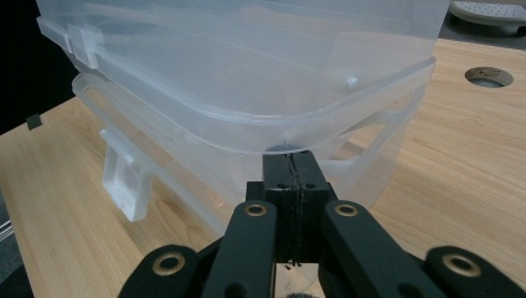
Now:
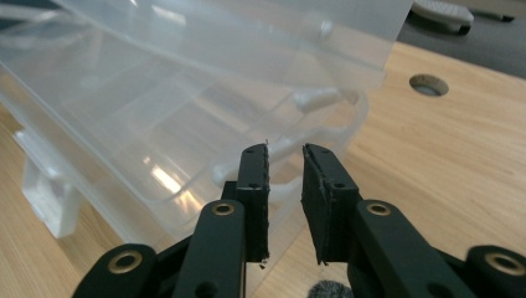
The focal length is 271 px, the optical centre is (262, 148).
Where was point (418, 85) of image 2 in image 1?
[476, 79]
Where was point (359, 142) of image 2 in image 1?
[414, 136]
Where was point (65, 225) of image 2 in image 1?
[138, 211]
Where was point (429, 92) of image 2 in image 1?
[490, 85]
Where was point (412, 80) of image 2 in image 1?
[468, 74]
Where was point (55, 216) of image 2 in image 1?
[129, 204]
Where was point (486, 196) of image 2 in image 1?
out of view
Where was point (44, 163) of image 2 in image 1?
[122, 151]
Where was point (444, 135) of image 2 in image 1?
[514, 125]
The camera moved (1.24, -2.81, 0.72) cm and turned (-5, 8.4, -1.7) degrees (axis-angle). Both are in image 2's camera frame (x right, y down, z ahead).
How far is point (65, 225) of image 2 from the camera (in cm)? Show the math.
In image 1: (138, 211)
Lens distortion: small
Corrected for the turn = (138, 211) rotated by (5, -8.4, 1.7) degrees = (87, 186)
Shift in y = 186 - 225 = -39 px
Pixels from centre = 186 - 148 = 38 px
Depth = (focal length * move down - pixels from centre * move ahead) / shift = (271 * (-2.81) - 38 * 0.72) / (-39) = (-761.51 - 27.36) / (-39) = -788.87 / (-39) = 20.2 cm
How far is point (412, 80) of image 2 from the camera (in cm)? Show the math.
In image 1: (468, 74)
Lens distortion: small
Corrected for the turn = (468, 74) rotated by (5, -8.4, 1.7) degrees = (418, 61)
Shift in y = 61 - 80 = -19 px
Pixels from centre = 61 - 148 = -87 px
Depth = (focal length * move down - pixels from centre * move ahead) / shift = (271 * (-2.81) - (-87) * 0.72) / (-19) = (-761.51 - (-62.64)) / (-19) = -698.87 / (-19) = 36.8 cm
